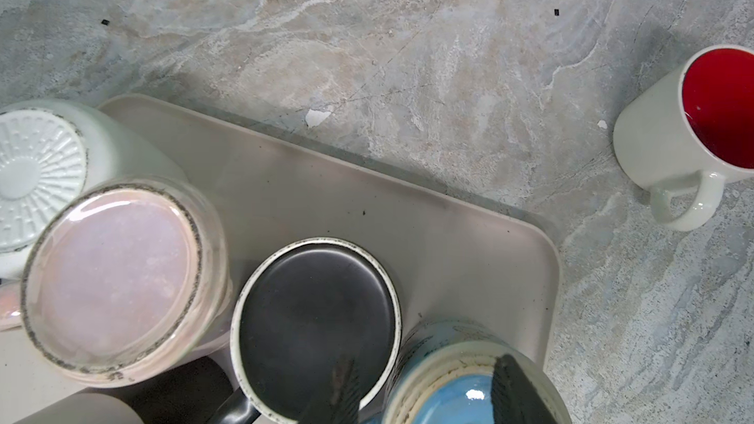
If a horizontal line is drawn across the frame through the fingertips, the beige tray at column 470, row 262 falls above it.
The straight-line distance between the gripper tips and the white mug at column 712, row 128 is 31.4 centimetres.
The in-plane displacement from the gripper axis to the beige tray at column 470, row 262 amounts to 3.8 centimetres to the right and 9.2 centimetres down.
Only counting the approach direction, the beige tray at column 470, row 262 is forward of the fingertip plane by 15.6 centimetres.
